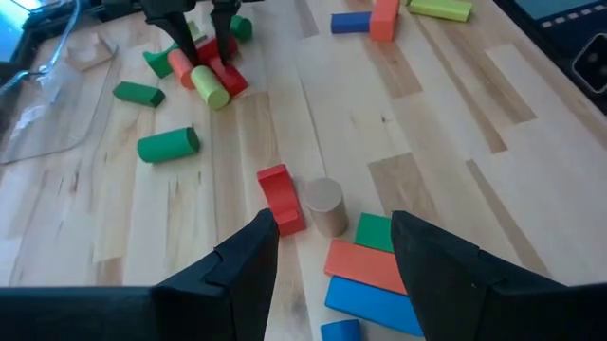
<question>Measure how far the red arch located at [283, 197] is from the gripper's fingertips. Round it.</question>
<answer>Approximately 19 cm</answer>
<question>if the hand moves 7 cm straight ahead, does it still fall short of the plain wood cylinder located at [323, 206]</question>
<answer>Yes</answer>
